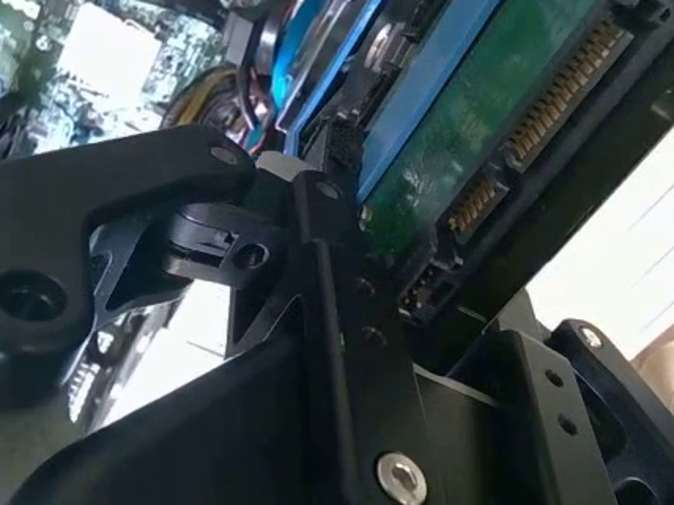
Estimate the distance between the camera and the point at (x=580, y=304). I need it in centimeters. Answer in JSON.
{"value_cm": 46.8}
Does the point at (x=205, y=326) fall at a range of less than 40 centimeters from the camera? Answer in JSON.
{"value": true}
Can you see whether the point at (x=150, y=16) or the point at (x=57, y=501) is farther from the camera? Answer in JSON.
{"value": "point at (x=150, y=16)"}
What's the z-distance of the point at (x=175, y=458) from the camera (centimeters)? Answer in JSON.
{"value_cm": 6.4}
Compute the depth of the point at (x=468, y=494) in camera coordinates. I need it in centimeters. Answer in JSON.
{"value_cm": 7.6}
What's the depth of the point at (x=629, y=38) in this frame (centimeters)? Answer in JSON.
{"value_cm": 8.0}
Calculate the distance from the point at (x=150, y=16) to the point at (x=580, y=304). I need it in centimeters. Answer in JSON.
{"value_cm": 35.8}
